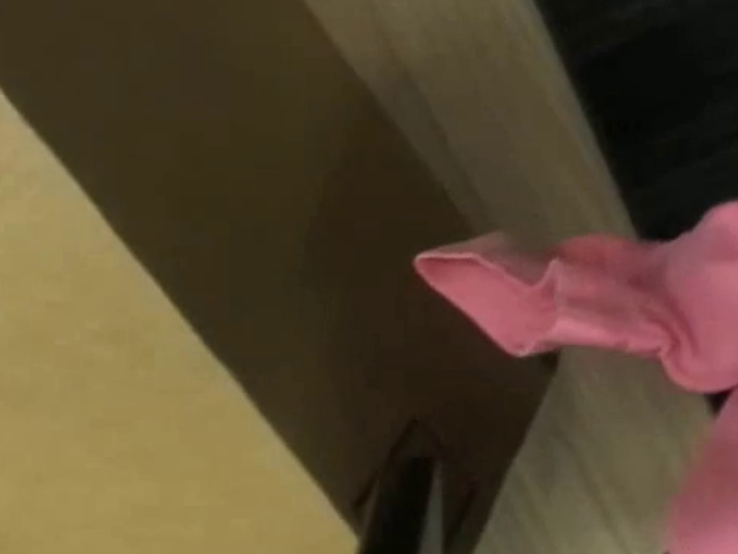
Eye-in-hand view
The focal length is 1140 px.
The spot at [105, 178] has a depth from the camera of 360 millimeters.
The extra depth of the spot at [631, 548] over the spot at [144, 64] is 189 millimeters.
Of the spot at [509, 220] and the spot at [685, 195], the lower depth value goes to the spot at [509, 220].
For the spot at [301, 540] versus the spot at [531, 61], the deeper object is the spot at [531, 61].
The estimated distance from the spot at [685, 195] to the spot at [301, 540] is 995 millimeters.
